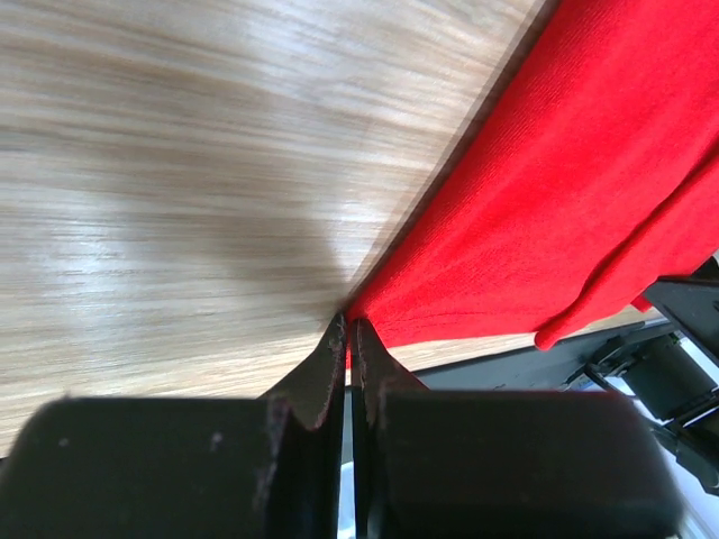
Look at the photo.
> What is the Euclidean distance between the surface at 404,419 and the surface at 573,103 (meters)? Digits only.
0.100
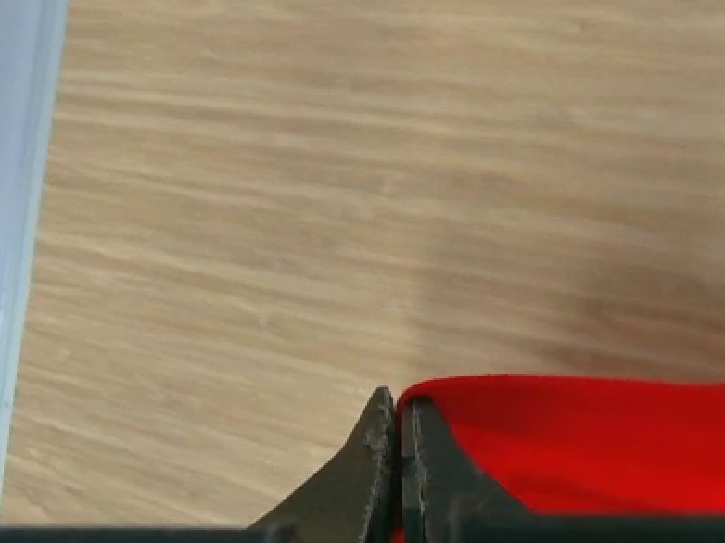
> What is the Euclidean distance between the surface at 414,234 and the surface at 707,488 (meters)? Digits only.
0.120
